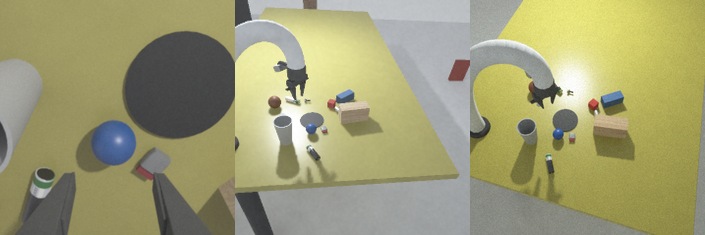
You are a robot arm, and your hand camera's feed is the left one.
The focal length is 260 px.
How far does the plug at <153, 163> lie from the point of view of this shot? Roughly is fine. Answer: 27 cm
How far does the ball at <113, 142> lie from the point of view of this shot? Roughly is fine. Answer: 23 cm
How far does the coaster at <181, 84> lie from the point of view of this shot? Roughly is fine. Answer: 24 cm
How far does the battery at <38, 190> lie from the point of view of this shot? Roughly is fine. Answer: 28 cm
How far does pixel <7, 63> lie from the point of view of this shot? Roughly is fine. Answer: 21 cm
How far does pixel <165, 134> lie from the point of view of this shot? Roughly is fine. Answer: 26 cm
